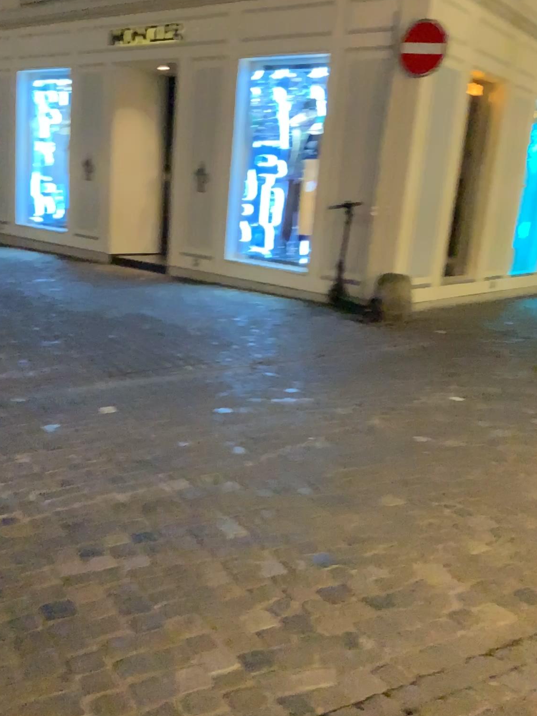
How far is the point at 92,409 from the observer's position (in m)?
4.32

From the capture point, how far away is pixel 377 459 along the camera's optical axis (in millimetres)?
3890

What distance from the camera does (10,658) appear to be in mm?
2097

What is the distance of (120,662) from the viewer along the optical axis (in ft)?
6.96

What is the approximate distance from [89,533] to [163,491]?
515 mm

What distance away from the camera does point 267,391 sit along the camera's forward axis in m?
4.95

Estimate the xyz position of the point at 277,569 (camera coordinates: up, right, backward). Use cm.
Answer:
(-76, 3, -271)

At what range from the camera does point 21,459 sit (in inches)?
137

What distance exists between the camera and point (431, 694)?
211 cm

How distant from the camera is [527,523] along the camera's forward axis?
10.8 ft

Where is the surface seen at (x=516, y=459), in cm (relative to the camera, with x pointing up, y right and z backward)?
(-54, 132, -405)

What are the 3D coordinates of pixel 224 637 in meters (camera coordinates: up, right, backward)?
(-0.85, -0.13, -2.28)

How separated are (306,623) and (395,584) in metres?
0.44

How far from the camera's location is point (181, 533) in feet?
9.54

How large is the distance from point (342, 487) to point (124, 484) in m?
0.99
